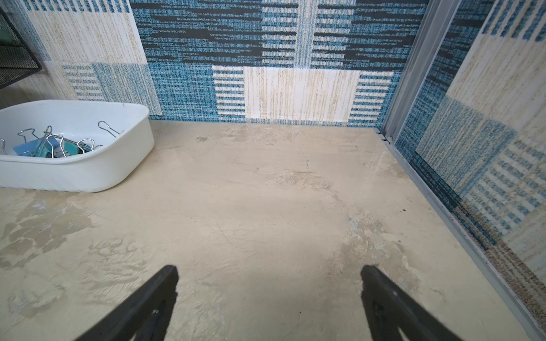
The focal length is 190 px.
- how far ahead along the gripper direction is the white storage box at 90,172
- I'd say 158 mm.
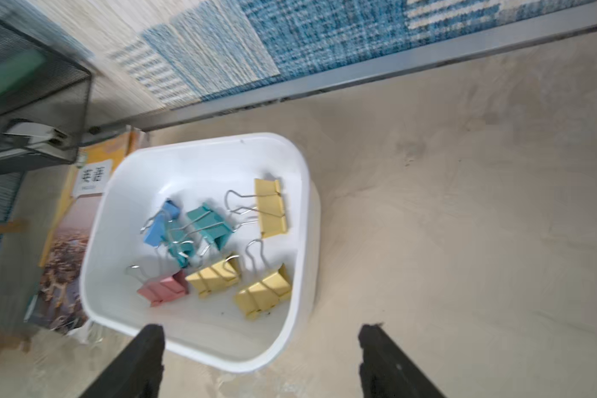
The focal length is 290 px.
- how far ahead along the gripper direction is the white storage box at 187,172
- I'd say 244 mm.
